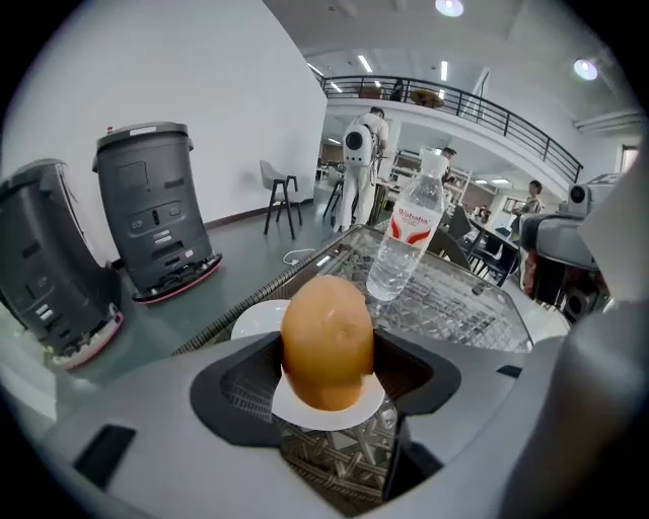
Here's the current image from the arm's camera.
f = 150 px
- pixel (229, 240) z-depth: 1436mm
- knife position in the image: Not in frame
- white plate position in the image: (256, 321)
